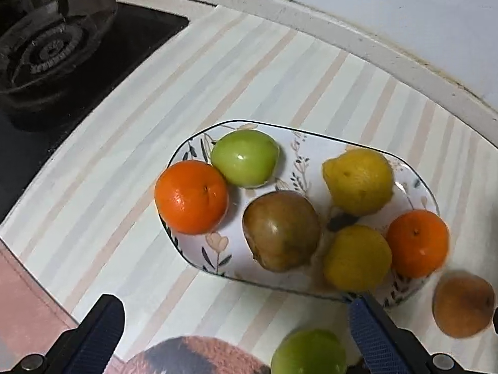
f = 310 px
Checking the black gas stove at (x=31, y=68) against the brown-green fruit at (x=281, y=231), the farther from the camera turns out to be the black gas stove.
Between the floral plate at (x=200, y=243) and the loose green apple at (x=308, y=363), the one more in the foreground is the loose green apple.
The brownish-orange apple at (x=462, y=305) has a depth from the camera of 0.21 m.
For the brown-green fruit at (x=281, y=231), the width is 0.06 m.
The segment joining the brown-green fruit at (x=281, y=231) and the floral plate at (x=200, y=243) has a length of 0.08 m.
